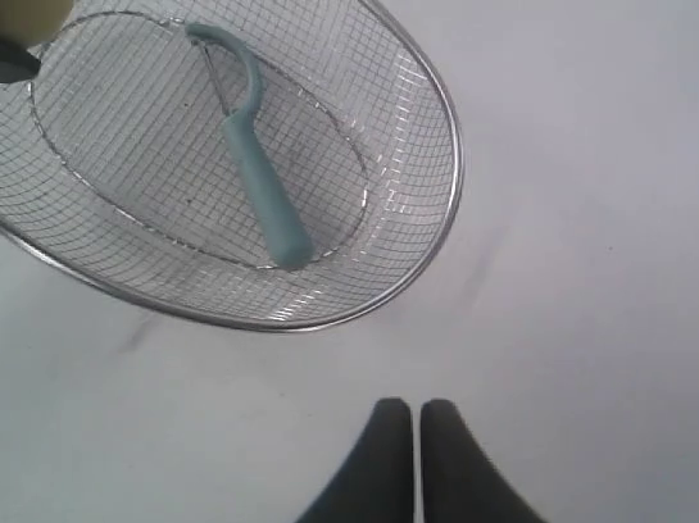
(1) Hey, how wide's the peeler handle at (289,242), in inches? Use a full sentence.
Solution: In reality, the peeler handle at (289,242) is 0.8 inches wide.
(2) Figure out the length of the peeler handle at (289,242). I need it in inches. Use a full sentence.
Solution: Based on the photo, the length of the peeler handle at (289,242) is estimated at 3.9 inches.
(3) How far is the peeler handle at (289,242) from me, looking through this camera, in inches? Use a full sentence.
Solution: Judging by eye, the peeler handle at (289,242) is 14.0 inches from the camera.
